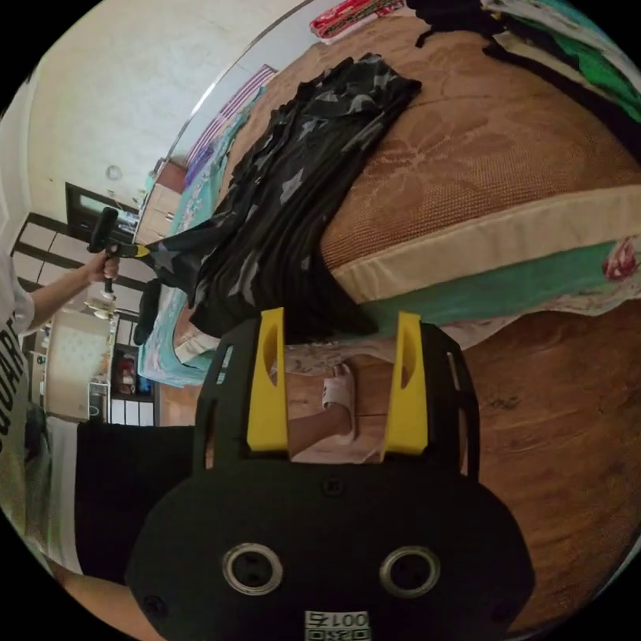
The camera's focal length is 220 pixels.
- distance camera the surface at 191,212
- The camera is 105 centimetres from the surface at 191,212.
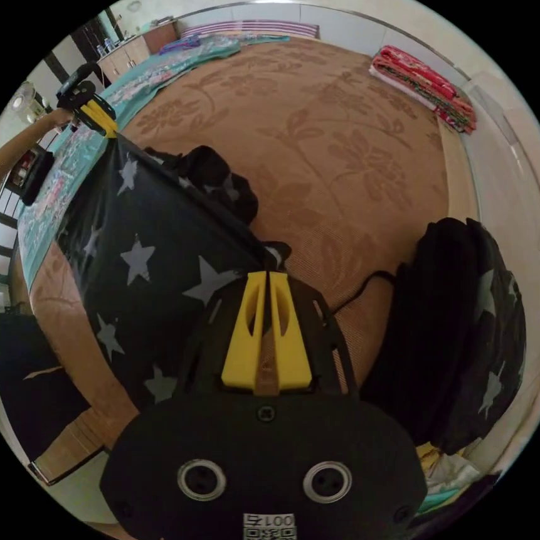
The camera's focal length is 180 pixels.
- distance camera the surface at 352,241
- The camera is 33 centimetres from the surface at 352,241.
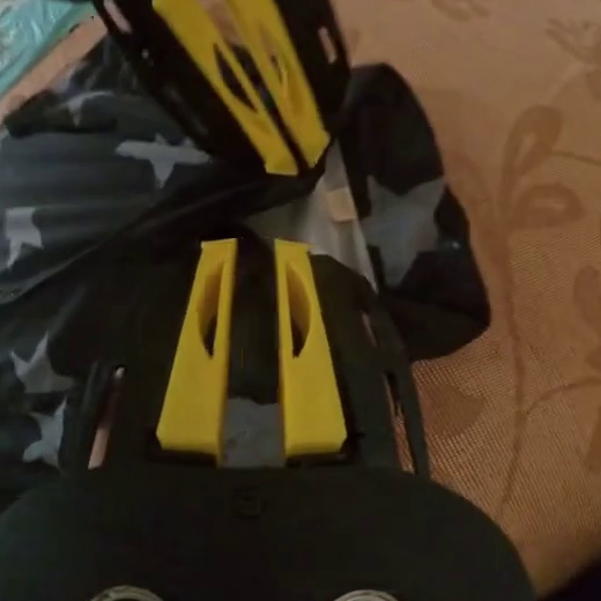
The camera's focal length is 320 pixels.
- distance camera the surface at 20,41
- The camera is 35 centimetres from the surface at 20,41.
